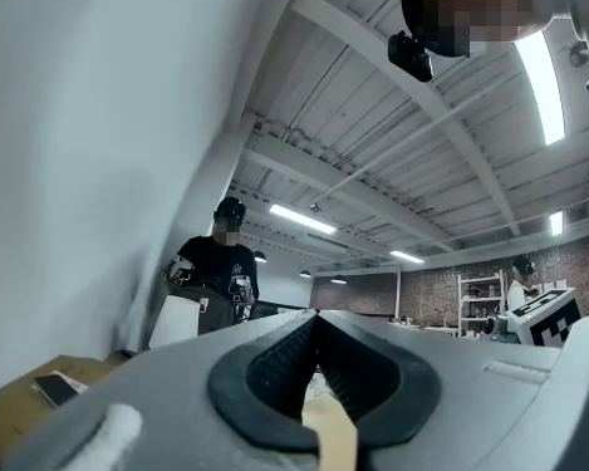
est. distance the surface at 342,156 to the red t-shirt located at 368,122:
can't see any red t-shirt
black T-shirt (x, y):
215,265
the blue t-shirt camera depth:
not visible
